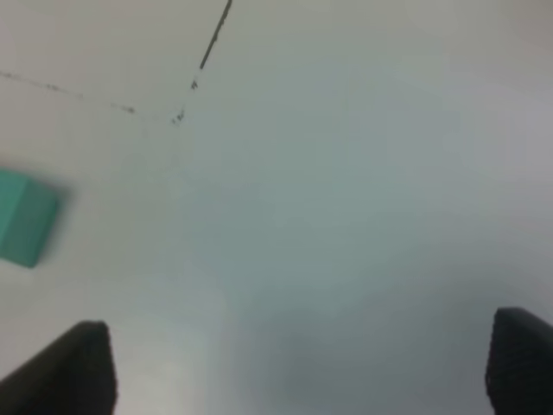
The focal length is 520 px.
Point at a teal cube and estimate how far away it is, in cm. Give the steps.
Pixel: (28, 202)
Endpoints: (28, 178), (28, 266)
Size in the image = 266 − 178 = 88 px
Physical size ≈ 4.4 cm
Distance = focal length × physical size / size in the image = 520 × 4.4 / 88 = 26.0 cm
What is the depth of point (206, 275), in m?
0.266
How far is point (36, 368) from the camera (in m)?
0.095
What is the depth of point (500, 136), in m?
0.292
